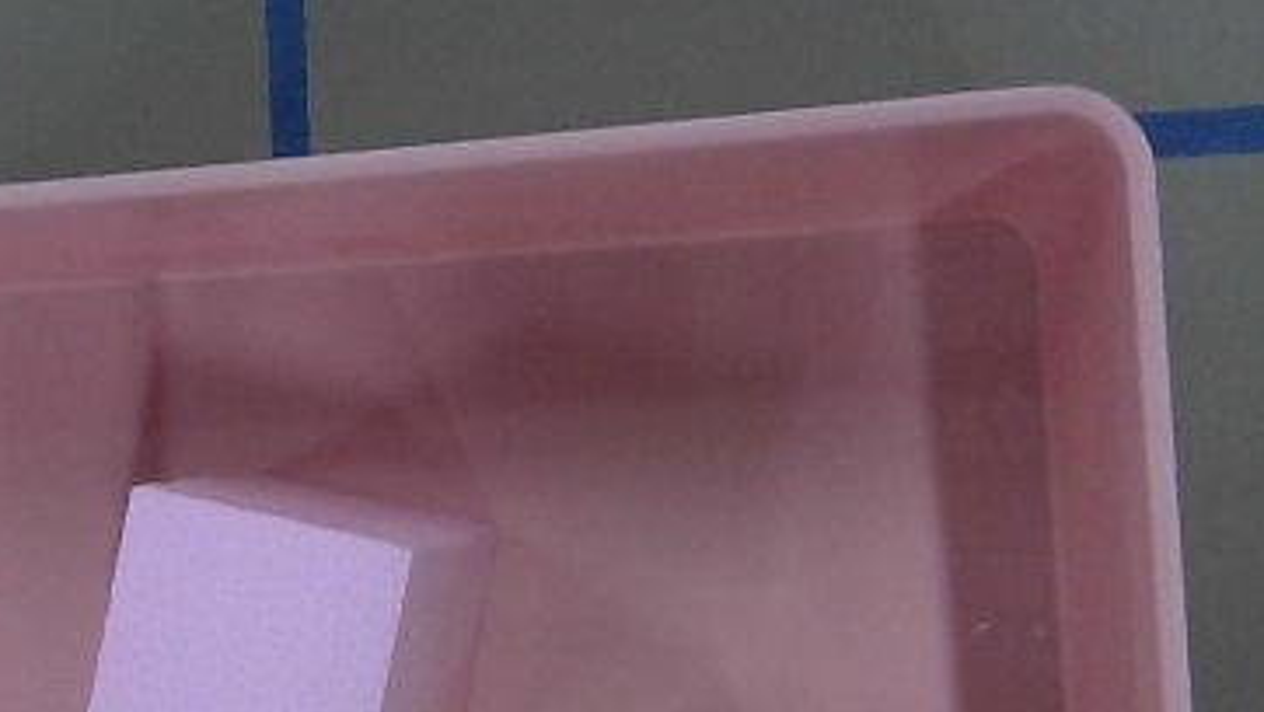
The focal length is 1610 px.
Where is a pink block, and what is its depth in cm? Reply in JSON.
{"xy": [288, 650], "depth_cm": 31.4}
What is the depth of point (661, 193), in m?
0.308
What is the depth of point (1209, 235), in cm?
33.9
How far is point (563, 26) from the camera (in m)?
0.376
